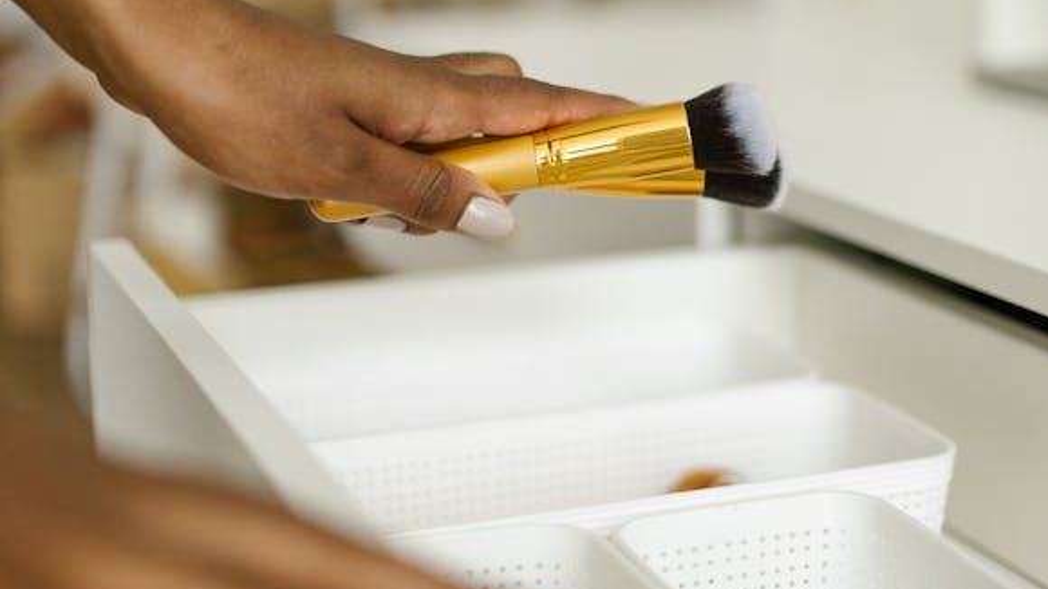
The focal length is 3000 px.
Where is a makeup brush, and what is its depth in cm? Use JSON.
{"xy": [617, 147], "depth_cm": 99.2}
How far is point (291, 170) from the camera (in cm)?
97.6
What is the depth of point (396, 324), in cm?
118.1
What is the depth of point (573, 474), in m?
1.09
